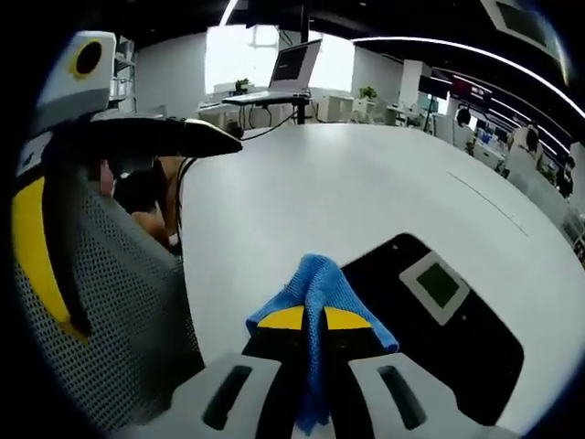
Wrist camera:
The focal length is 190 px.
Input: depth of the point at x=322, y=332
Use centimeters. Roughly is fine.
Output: Somewhere near 9 centimeters.
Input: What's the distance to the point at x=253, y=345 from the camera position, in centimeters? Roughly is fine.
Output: About 7 centimeters from the camera.
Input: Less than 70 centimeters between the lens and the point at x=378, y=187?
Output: yep
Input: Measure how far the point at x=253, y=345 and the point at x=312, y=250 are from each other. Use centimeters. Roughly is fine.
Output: That's roughly 12 centimeters.
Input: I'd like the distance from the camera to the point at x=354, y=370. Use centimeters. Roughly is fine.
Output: Roughly 5 centimeters.
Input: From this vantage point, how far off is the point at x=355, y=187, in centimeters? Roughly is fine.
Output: About 28 centimeters from the camera.
